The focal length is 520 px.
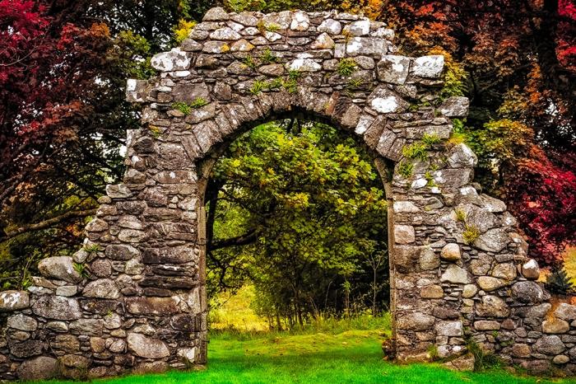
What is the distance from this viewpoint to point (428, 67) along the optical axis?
6.42 m

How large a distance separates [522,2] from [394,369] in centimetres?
422

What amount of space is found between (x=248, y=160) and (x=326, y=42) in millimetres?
3048

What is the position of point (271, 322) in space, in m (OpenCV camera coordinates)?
(-0.42, 3.25, 12.84)

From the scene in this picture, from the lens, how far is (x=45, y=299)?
634 centimetres

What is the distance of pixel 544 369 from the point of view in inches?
236

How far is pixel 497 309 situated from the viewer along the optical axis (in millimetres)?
6117

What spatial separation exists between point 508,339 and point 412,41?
6671 millimetres

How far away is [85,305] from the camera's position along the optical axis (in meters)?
6.33

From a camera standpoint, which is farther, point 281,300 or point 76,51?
point 281,300

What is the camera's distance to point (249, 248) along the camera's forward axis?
40.1 feet

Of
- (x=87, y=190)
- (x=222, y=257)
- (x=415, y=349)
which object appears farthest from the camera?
(x=222, y=257)

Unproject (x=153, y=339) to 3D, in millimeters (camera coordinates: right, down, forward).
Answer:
(-1638, 1789, 6273)

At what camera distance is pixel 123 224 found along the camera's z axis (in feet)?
21.2

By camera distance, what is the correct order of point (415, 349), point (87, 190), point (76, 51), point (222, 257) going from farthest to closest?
point (222, 257)
point (87, 190)
point (76, 51)
point (415, 349)

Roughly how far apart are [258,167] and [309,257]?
243cm

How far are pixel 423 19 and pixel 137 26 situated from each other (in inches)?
236

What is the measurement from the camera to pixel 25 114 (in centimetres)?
720

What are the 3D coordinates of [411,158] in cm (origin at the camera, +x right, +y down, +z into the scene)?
(153, -41, 639)

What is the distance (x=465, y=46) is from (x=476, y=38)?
1.22m

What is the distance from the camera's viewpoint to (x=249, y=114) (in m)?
6.49

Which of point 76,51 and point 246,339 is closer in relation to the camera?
point 76,51
